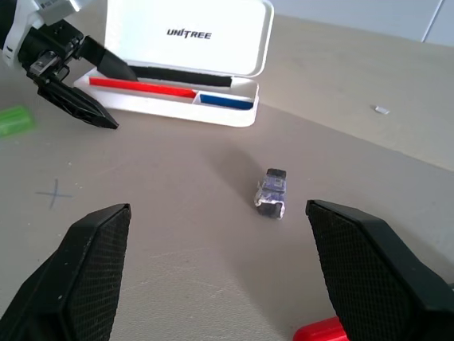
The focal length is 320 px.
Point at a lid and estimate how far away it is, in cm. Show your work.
Pixel: (205, 35)
Opposite edges: (106, 37), (269, 37)
Size in pixels = 269 − 106 = 163 px
True size ≈ 19.5 cm
Depth = focal length × true size ÷ size in pixels = 320 × 19.5 ÷ 163 = 38.3 cm
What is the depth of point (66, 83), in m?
0.38
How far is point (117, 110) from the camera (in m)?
0.34
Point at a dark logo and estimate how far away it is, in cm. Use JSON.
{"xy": [171, 33], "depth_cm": 37.2}
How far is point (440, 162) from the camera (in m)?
0.29
